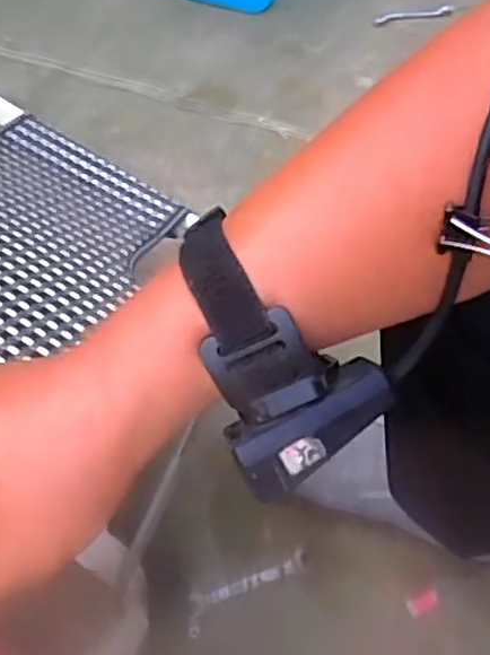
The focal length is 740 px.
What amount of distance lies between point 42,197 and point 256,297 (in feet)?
1.558

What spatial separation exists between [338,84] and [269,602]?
27.77 inches

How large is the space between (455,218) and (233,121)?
2.588 ft

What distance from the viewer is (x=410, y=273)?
11.02 inches

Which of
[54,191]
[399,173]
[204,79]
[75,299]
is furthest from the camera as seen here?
[204,79]

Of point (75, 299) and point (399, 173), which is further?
point (75, 299)

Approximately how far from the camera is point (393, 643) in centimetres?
67.5

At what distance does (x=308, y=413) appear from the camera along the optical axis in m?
0.306

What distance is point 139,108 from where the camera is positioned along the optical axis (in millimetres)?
994

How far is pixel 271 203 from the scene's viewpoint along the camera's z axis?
0.277 metres

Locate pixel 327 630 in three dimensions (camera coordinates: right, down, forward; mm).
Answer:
(65, 240, 673)

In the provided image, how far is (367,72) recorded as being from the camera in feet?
3.543

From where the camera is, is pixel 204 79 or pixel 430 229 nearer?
pixel 430 229

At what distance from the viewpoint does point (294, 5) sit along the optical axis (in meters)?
1.165

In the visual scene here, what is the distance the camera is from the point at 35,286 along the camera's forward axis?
1.859 feet

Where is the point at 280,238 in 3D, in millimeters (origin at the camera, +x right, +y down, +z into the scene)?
(13, -33, 270)

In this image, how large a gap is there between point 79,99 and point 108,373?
2.657 ft

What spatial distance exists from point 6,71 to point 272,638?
2.631 feet

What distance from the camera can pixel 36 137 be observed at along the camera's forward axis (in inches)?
29.84

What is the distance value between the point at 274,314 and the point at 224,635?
0.464 meters

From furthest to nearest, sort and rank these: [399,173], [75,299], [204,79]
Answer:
[204,79]
[75,299]
[399,173]

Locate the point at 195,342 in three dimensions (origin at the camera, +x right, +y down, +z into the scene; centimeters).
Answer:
(-1.8, 0.4, 27.4)
